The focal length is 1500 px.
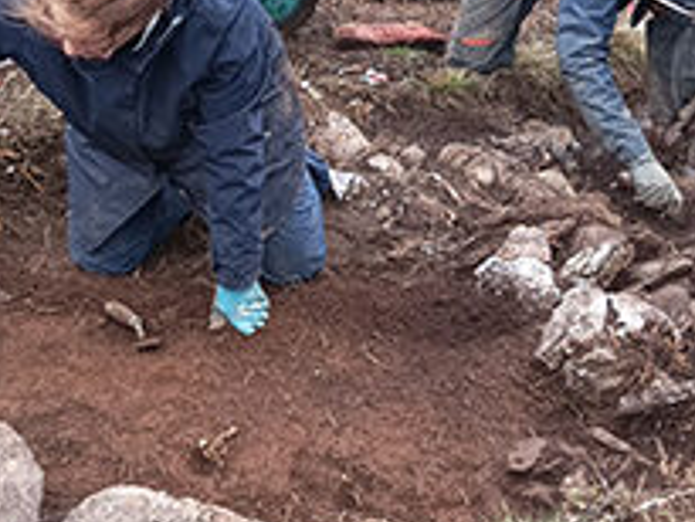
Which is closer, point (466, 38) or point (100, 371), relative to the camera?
point (100, 371)

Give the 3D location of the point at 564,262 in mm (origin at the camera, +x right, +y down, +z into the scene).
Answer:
(685, 5, 4672)

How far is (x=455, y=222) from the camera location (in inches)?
192

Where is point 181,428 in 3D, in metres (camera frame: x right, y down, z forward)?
(-0.43, 0.44, 3.95)

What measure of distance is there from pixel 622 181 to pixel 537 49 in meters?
0.87

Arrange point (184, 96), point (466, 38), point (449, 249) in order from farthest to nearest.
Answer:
1. point (466, 38)
2. point (449, 249)
3. point (184, 96)

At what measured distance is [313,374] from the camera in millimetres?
4216

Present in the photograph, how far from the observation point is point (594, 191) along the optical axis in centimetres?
542

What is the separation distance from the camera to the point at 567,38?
484cm

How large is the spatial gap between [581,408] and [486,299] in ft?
1.94

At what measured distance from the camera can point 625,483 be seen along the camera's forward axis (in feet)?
12.1

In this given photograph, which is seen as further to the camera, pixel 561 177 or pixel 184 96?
pixel 561 177

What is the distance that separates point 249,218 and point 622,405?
1.11 metres

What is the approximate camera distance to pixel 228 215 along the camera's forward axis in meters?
3.96

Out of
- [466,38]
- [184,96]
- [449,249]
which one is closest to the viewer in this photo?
[184,96]

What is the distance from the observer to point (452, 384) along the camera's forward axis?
420 centimetres

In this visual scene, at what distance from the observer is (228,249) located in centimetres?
402

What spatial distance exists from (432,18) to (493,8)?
0.92 m

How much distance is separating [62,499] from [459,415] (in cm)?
108

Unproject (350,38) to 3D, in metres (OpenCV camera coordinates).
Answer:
(0.02, -0.89, 5.97)

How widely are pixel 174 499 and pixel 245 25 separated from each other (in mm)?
1213

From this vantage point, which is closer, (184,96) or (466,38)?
(184,96)

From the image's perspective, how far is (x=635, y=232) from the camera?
498 cm
